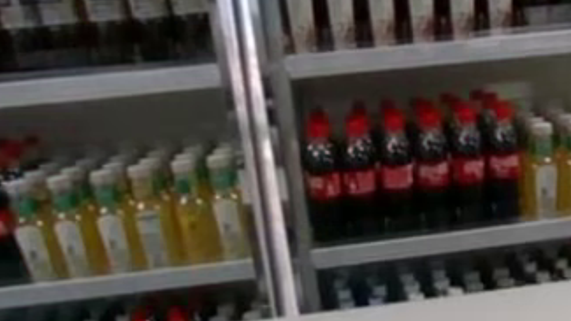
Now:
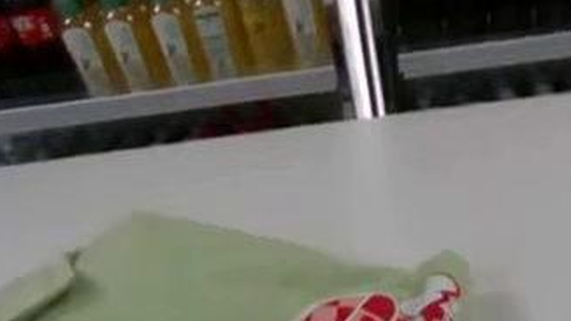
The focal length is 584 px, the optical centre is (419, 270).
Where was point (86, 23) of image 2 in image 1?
[39, 222]
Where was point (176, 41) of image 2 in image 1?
[117, 237]
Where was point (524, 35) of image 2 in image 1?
[416, 235]
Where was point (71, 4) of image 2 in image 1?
[27, 206]
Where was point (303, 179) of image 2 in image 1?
out of view
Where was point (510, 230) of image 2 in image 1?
out of view
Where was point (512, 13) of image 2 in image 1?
[406, 217]
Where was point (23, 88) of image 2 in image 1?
out of view
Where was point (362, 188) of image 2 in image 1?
out of view
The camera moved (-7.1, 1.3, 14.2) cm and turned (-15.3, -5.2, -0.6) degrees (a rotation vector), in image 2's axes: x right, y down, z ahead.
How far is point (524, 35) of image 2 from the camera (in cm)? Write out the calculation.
In image 1: (416, 235)
Lens distortion: small
Corrected for the turn = (416, 235) rotated by (15.3, 5.2, 0.6) degrees = (472, 72)
Shift in x = 472 − 524 = -52 px
Pixels from centre = 472 − 419 = 53 px
Depth = (focal length × move right − pixels from centre × move ahead) ÷ shift = (584 × (-7.1) − 53 × 14.2) ÷ (-52) = (-4146.4 − 752.6) ÷ (-52) = -4899 ÷ (-52) = 94.2 cm
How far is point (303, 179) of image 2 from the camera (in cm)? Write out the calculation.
In image 1: out of view, so can't triangulate
Estimated depth ≈ 43.3 cm
